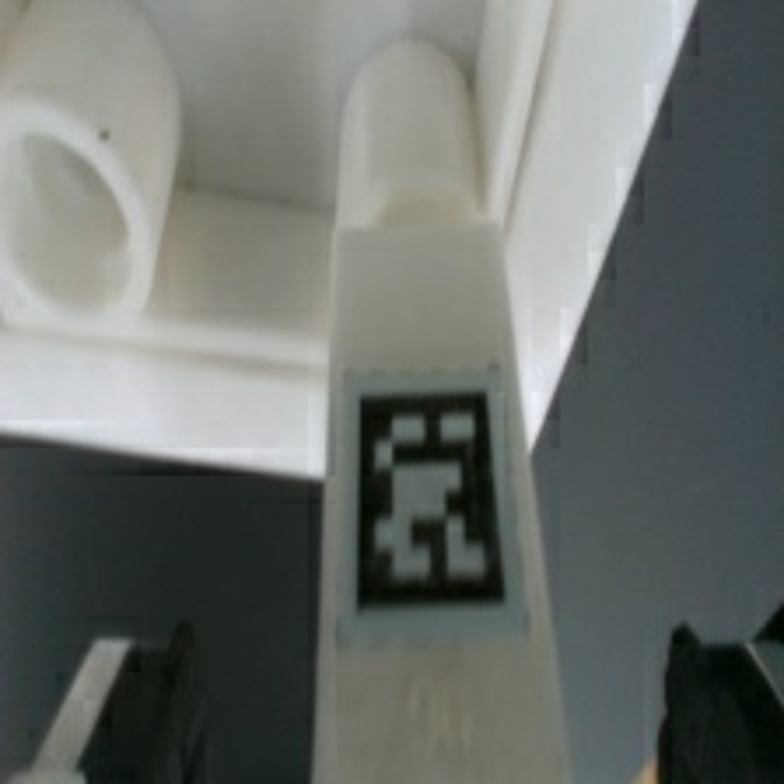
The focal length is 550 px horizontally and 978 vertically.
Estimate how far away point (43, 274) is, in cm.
11.4
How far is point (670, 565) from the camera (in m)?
0.223
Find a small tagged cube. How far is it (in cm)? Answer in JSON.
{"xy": [432, 551], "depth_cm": 7.8}
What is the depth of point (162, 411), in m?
0.128
